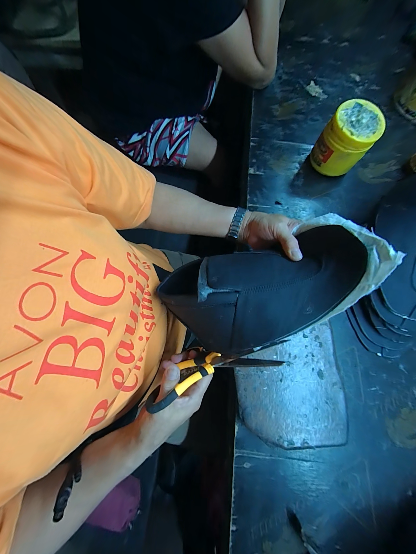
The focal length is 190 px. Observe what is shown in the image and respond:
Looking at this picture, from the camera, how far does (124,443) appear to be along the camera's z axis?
242mm

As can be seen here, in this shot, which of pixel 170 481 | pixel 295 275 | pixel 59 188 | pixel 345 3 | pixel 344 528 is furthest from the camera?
pixel 170 481

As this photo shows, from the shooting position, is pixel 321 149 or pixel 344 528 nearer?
pixel 344 528

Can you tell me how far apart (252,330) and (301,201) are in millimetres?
332

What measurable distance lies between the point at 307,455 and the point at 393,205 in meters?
0.416

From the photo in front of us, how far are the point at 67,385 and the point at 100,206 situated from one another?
7.55 inches

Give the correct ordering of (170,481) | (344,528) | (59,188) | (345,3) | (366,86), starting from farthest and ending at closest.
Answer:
(170,481)
(345,3)
(366,86)
(344,528)
(59,188)

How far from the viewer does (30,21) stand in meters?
0.991

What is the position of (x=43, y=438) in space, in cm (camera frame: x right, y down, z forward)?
(-13.6, 13.4, 15.7)

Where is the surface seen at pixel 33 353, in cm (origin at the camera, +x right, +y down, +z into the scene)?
(-13.9, 6.0, 15.1)

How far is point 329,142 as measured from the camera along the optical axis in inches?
14.31

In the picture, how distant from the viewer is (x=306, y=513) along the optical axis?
279 millimetres

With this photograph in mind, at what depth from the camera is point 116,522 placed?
0.402 m

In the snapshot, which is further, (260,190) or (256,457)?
(260,190)

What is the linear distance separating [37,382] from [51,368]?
1.1cm

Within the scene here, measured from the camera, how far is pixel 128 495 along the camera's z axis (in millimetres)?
424

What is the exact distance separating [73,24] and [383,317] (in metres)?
1.787

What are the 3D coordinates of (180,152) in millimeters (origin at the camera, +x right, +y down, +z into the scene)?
(-85, -393, 602)

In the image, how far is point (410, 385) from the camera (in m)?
0.326

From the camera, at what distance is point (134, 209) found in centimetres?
28.4

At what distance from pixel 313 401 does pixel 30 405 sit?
13.90 inches

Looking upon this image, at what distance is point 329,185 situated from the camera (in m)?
0.418

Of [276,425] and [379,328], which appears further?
[379,328]
